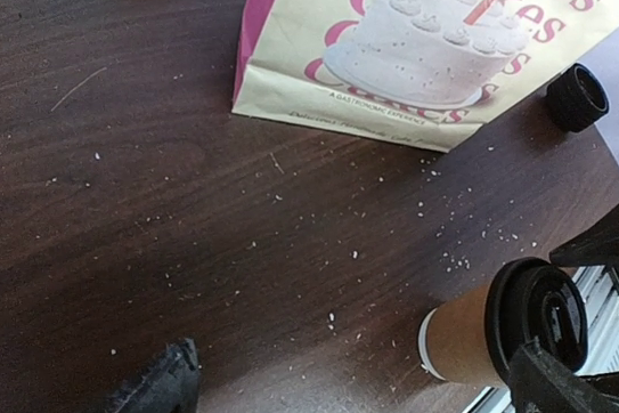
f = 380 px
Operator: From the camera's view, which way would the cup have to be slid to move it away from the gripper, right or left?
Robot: right
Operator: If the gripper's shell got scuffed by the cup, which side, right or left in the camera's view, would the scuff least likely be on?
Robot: left
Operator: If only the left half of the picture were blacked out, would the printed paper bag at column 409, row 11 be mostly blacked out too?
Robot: no
